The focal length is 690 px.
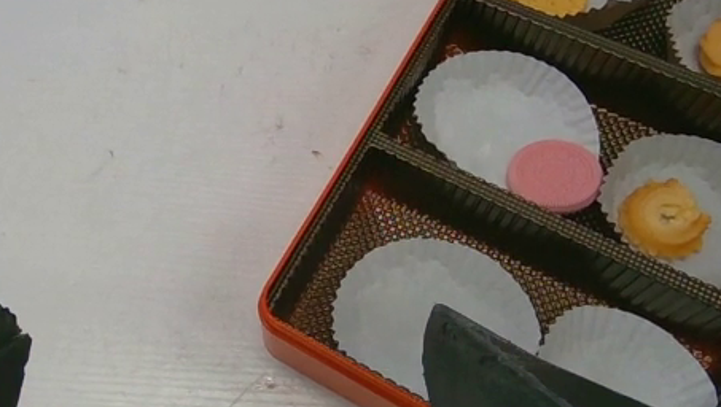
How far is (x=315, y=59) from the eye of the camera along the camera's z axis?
0.41m

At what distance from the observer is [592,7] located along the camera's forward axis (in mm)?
433

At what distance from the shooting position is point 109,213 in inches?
14.14

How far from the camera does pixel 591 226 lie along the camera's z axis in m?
0.37

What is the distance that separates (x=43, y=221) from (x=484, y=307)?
0.768 ft

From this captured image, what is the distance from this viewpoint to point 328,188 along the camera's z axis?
313 mm

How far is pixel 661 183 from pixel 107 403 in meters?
0.30

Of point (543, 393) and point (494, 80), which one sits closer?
point (543, 393)

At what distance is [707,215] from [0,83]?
392 millimetres

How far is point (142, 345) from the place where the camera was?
13.01 inches

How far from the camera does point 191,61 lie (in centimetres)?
40.5

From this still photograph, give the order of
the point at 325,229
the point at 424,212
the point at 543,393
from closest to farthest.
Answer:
1. the point at 543,393
2. the point at 325,229
3. the point at 424,212

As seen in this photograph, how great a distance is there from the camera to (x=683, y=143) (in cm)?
38.4

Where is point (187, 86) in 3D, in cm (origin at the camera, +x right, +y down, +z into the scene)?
(-10.2, -6.9, 39.8)

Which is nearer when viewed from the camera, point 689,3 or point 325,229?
point 325,229

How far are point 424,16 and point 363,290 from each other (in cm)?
18.1

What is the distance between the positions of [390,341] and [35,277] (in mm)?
186

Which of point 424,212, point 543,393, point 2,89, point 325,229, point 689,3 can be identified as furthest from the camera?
point 689,3

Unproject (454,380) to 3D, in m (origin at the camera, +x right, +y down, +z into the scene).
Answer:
(0.017, 0.032, 0.129)

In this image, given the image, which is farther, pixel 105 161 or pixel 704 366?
pixel 105 161

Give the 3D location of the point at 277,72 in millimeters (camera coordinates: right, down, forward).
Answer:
(-50, -77, 407)

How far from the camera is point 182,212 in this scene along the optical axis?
1.191 ft

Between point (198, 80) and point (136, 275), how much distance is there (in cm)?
12.5
